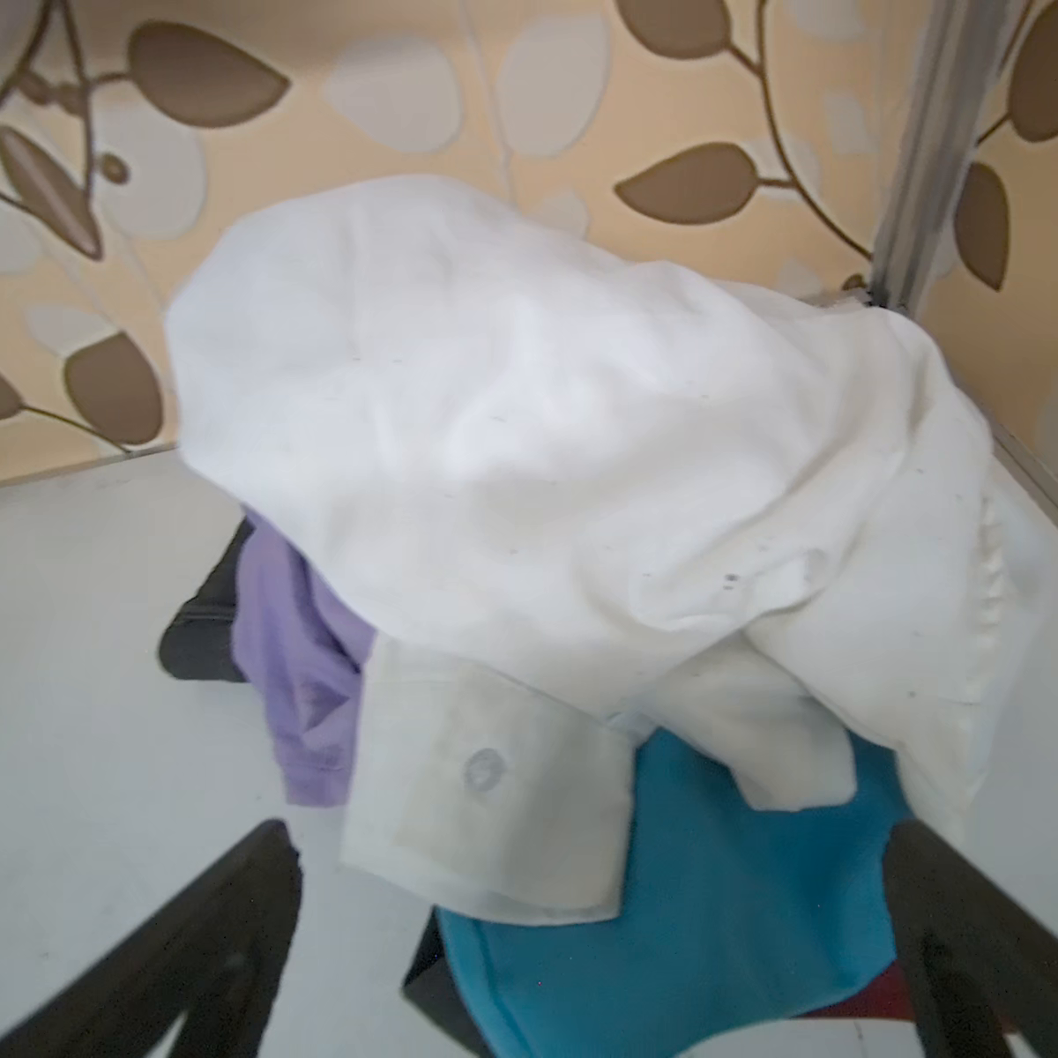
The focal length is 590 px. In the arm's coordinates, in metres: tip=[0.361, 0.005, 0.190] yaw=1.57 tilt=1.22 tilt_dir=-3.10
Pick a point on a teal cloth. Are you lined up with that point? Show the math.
Teal cloth: pixel (750, 935)
Where the gripper would land if lowered vertically: (619, 960)
Gap right in the image ≈ 0.038 m
Gap up in the image ≈ 0.007 m
Image right, in the arm's axes = (cos(yaw), sin(yaw)) = (cos(1.57), sin(1.57)) = (0.001, 1.000)
Image up, in the arm's axes = (-sin(yaw), cos(yaw)) = (-1.000, 0.001)
Move = gap right · image right + gap up · image up = 0.038 · (0.001, 1.000) + 0.007 · (-1.000, 0.001) = (-0.007, 0.038) m
New position = tip + move = (0.361, 0.005) + (-0.007, 0.038) = (0.354, 0.043) m
Distance to move = √((-0.007)² + 0.038²) = 0.039 m
Lined up (within 0.02 m)? 0.039 ≥ 0.02, so no
